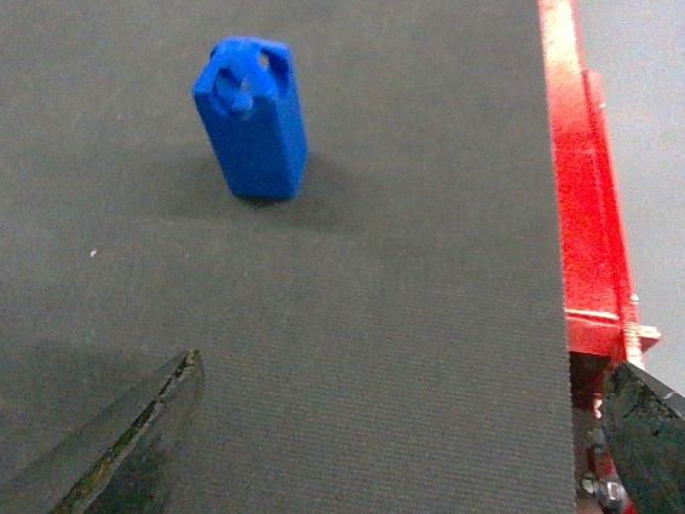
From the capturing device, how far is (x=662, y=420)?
0.259 feet

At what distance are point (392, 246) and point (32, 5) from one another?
439 mm

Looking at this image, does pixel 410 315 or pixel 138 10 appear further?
pixel 138 10

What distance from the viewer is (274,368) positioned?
0.824 ft

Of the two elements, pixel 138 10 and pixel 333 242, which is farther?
pixel 138 10

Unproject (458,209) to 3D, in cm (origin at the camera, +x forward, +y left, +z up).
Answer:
(29.5, -7.2, 2.9)

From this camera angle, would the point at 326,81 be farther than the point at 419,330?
Yes

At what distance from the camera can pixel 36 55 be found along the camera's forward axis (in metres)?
0.420

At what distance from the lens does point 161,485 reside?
0.084m

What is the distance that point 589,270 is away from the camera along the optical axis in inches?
10.46

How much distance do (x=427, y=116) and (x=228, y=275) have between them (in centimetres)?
17.8

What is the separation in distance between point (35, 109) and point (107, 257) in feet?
0.559

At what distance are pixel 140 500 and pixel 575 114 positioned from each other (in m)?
0.338

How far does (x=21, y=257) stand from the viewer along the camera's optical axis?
301 mm

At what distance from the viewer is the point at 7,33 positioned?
0.442 metres

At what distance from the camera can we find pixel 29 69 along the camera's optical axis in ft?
1.341

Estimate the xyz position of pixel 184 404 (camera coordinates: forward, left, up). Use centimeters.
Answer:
(9.0, 2.9, -2.7)
